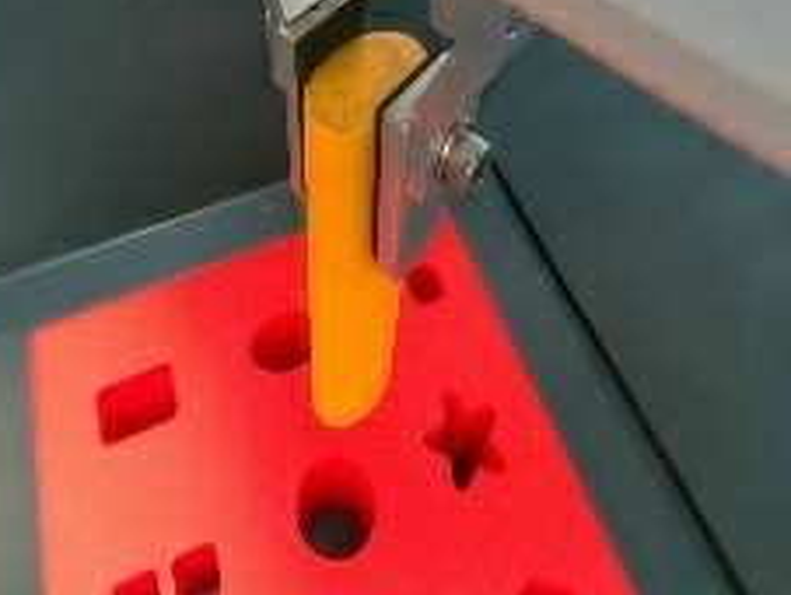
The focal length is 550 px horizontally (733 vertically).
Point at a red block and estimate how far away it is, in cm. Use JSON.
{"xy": [232, 575], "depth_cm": 22.5}
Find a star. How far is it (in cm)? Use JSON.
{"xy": [467, 435], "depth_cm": 26.9}
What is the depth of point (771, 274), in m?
0.275
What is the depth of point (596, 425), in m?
0.315
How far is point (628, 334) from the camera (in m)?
0.321
